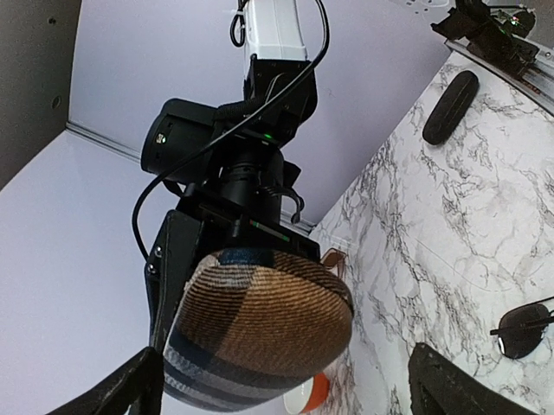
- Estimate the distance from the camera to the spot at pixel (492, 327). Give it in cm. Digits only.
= 25.7
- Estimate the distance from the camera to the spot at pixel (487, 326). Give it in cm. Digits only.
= 26.3
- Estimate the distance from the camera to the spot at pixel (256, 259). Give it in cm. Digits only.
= 9.0
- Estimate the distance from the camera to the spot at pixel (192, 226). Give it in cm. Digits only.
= 15.3
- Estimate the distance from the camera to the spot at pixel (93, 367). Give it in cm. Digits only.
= 47.4
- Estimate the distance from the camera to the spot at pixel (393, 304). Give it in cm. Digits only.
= 44.5
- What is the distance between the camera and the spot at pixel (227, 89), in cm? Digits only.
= 72.3
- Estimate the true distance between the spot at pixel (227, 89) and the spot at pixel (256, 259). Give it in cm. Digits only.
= 73.5
